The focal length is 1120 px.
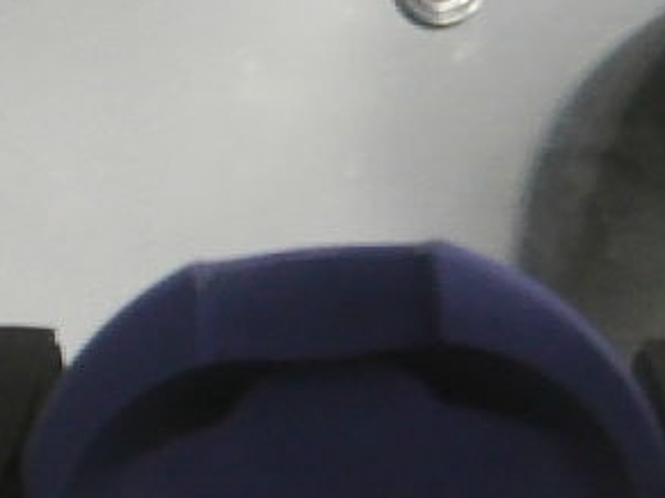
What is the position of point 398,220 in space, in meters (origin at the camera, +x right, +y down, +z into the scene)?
(0.020, -0.009, 0.333)

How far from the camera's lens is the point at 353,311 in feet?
0.284

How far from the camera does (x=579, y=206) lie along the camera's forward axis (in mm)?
310

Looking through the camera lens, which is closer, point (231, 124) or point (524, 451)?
point (524, 451)

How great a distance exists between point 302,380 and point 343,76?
0.787 ft

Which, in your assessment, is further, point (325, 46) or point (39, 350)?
point (325, 46)

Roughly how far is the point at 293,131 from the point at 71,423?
0.793ft

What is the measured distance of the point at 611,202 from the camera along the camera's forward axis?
12.07 inches

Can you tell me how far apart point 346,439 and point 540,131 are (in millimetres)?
248

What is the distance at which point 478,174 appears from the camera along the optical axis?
0.331 m

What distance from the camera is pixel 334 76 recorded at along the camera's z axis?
0.323m

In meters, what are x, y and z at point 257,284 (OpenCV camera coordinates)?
(-0.006, 0.003, 0.086)

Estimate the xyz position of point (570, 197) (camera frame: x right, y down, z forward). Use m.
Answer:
(0.066, -0.014, 0.312)

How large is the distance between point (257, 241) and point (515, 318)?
243 millimetres

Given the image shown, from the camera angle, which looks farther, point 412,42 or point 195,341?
point 412,42

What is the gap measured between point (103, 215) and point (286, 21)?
78mm

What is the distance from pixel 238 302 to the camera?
3.40 inches

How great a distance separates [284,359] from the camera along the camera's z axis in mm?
90

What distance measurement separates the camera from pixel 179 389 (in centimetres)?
8.9

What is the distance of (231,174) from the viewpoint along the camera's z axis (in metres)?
0.326

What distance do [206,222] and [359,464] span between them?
239 mm
